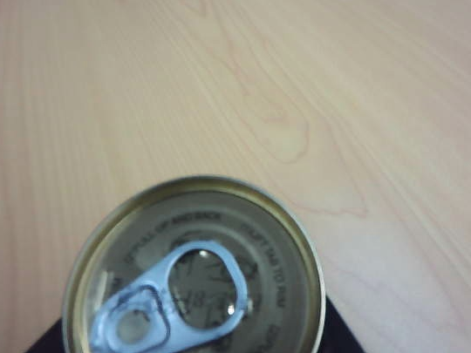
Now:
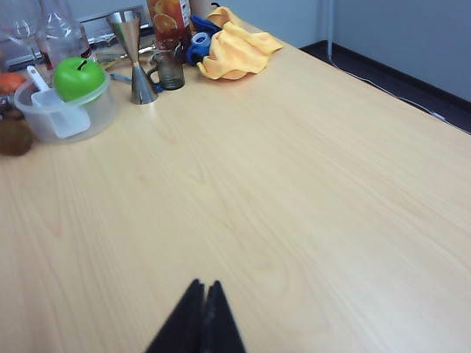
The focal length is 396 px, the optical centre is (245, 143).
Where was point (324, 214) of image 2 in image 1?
[370, 73]
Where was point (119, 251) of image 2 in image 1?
[66, 69]
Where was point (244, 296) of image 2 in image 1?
[237, 149]
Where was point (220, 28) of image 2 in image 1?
out of view
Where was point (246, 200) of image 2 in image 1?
[260, 42]
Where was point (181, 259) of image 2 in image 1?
[154, 92]
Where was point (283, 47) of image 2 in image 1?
out of view
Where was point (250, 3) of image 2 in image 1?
out of view
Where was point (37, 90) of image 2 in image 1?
out of view
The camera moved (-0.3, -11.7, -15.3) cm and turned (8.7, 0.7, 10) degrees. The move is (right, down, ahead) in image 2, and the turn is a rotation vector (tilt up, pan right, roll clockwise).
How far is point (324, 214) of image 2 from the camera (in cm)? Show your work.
In image 1: (370, 73)
Lens distortion: small
Corrected for the turn = (370, 73) rotated by (-8.7, -0.7, -10) degrees = (354, 114)
Disparity in y = 114 − 214 = -100 px
Pixels from centre = 114 − 143 = -29 px
Depth = (focal length × move down − pixels from centre × move ahead) / disparity = (396 × (-11.7) − (-29) × (-15.3)) / (-100) = (-4633.2 − 443.7) / (-100) = -5076.9 / (-100) = 50.8 cm
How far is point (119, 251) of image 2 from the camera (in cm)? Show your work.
In image 1: (66, 69)
Lens distortion: small
Corrected for the turn = (66, 69) rotated by (-8.7, -0.7, -10) degrees = (57, 162)
Disparity in y = 162 − 251 = -89 px
Pixels from centre = 162 − 143 = 19 px
Depth = (focal length × move down − pixels from centre × move ahead) / disparity = (396 × (-11.7) − 19 × (-15.3)) / (-89) = (-4633.2 − (-290.7)) / (-89) = -4342.5 / (-89) = 48.8 cm
